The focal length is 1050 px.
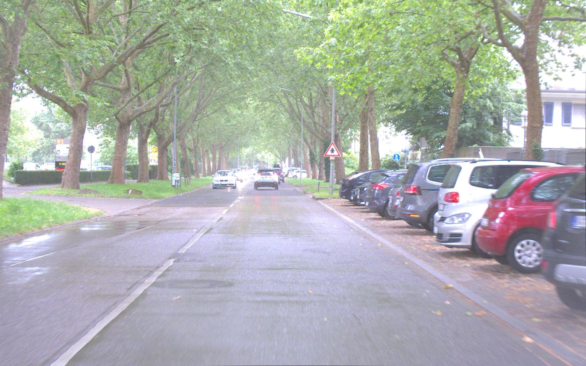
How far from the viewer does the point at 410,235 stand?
25.0m

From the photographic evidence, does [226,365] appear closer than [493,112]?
Yes

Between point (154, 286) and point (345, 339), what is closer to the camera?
point (345, 339)

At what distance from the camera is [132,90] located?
65824 millimetres

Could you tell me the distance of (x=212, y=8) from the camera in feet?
151

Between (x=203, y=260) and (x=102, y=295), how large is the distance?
201 inches

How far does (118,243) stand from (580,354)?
14.6 metres

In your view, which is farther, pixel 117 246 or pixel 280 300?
pixel 117 246

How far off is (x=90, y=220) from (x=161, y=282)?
17.1m

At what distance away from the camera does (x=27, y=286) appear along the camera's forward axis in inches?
552

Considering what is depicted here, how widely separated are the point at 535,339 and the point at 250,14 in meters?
39.1

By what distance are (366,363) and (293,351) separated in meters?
0.77

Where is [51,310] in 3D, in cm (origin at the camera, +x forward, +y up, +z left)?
(1168, -145, 267)

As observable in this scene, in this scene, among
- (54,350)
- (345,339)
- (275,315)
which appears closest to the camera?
(54,350)

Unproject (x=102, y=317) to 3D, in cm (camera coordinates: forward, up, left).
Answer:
(1111, -146, 201)

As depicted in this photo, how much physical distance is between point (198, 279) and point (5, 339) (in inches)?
217

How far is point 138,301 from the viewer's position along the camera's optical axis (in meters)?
12.3

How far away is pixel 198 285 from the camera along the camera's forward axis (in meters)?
14.0

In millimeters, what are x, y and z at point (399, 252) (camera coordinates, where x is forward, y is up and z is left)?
(19777, -1384, -2051)

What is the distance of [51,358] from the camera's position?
8.65 metres

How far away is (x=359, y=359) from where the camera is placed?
28.5 feet

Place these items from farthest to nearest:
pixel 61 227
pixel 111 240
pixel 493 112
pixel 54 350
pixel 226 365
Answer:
pixel 493 112, pixel 61 227, pixel 111 240, pixel 54 350, pixel 226 365

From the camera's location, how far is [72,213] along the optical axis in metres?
32.7
